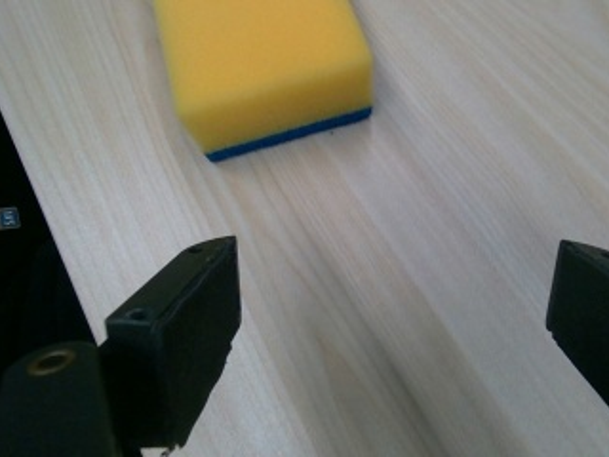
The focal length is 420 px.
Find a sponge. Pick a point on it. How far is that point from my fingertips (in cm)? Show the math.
Where the fingertips would meet: pixel (386, 252), depth ≈ 11.2 cm
Sponge: pixel (259, 65), depth ≈ 14.1 cm
Ahead = object depth - fingertip depth = 14.1 - 11.2 = 2.9 cm
Right of the fingertips ≈ -4.1 cm
Down from the fingertips ≈ -6.2 cm
Straight-line distance = sqrt(ahead^2 + right^2 + down^2) = sqrt(2.9^2 + (-4.1)^2 + (-6.2)^2) = 8.0 cm
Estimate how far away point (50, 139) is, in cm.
17.2
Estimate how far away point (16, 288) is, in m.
0.251
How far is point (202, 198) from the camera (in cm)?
16.3
